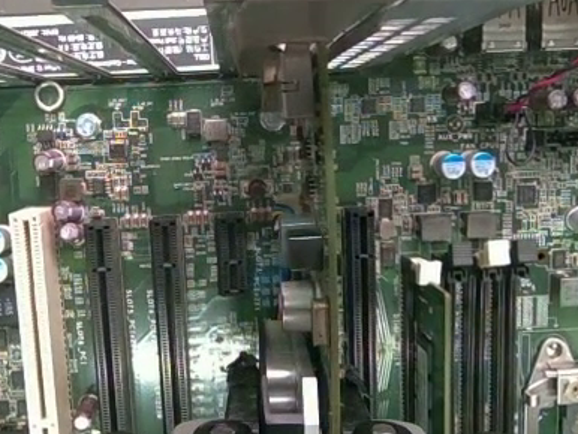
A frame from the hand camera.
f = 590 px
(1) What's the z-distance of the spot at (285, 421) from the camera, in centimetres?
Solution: 11.4 cm.
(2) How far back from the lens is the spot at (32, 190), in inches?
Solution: 7.2 in.
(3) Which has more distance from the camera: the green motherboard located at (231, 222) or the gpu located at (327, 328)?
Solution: The green motherboard.
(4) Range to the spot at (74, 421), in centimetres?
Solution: 18.9 cm.
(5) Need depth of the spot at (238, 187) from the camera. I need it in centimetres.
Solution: 18.9 cm.
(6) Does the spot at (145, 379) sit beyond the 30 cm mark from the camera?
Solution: No.
